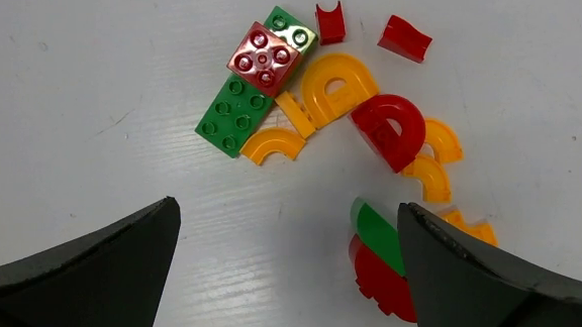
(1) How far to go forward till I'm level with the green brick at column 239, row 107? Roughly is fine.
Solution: 10 cm.
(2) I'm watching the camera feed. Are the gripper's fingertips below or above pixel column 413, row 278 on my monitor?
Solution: Above.
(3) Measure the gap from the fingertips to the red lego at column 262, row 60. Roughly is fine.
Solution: 11 cm.
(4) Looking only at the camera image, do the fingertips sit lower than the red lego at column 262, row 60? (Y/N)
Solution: Y.
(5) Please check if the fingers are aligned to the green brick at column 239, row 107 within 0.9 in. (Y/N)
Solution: N.
